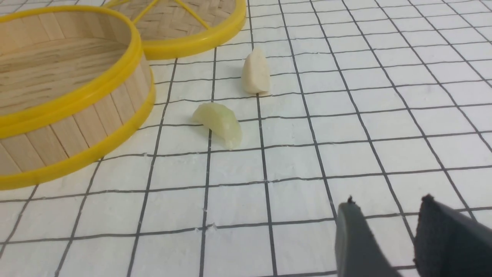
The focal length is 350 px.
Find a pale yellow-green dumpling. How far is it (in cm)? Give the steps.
Location: (212, 114)
Edge pixels: (200, 104), (241, 140)
Size in pixels = √((241 - 200)² + (140 - 104)²) = 55 px
Actual size ≈ 5.2 cm
Distance = focal length × actual size / size in pixels = 350 × 5.2 / 55 = 33.1 cm
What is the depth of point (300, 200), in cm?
27.0
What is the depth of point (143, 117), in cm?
35.0
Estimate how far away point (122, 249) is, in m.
0.248
